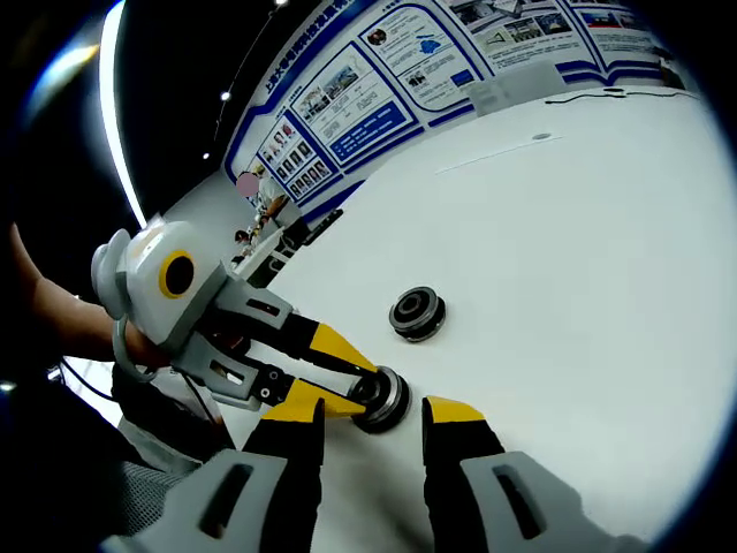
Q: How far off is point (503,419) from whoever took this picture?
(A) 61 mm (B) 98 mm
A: B
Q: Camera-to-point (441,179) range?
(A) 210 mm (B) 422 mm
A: B
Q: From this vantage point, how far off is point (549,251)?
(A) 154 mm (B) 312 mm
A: A
